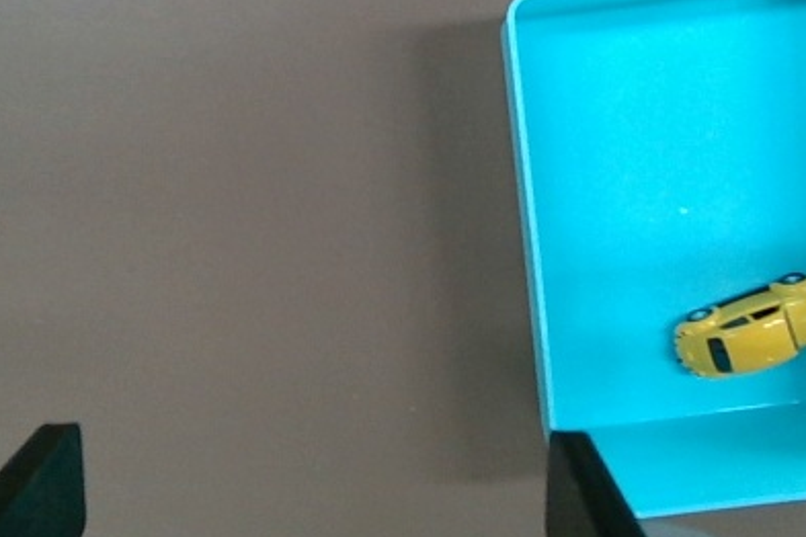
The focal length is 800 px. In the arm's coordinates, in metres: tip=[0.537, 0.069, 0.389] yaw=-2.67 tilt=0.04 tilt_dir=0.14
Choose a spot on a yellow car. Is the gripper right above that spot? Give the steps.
Yellow car: at (753, 331)
Spot straight below the gripper: (375, 187)
Offset right in the picture ~ 0.251 m
Offset up in the picture ~ -0.095 m
Picture right, in the arm's axes = (cos(yaw), sin(yaw)) = (cos(-2.67), sin(-2.67)) = (-0.891, -0.454)
Picture up, in the arm's axes = (-sin(yaw), cos(yaw)) = (0.454, -0.891)
Move = offset right * picture right + offset up * picture up = 0.251 * (-0.891, -0.454) + (-0.095) * (0.454, -0.891) = (-0.267, -0.029) m
New position = tip + move = (0.537, 0.069) + (-0.267, -0.029) = (0.270, 0.040) m
Length of the move = sqrt((-0.267)**2 + (-0.029)**2) = 0.269 m
Lined up (within 0.02 m)? 0.269 >= 0.02, so no
